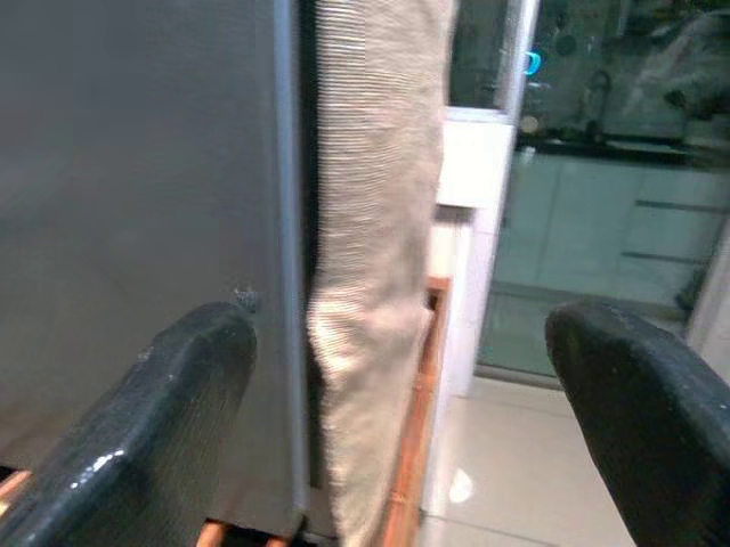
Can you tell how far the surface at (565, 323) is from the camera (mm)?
93 mm

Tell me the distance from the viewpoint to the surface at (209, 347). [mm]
73 mm

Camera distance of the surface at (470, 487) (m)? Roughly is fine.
1.01 m

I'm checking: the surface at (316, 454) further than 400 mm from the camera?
no

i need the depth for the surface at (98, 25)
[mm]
181 mm

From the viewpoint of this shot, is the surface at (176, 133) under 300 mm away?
yes

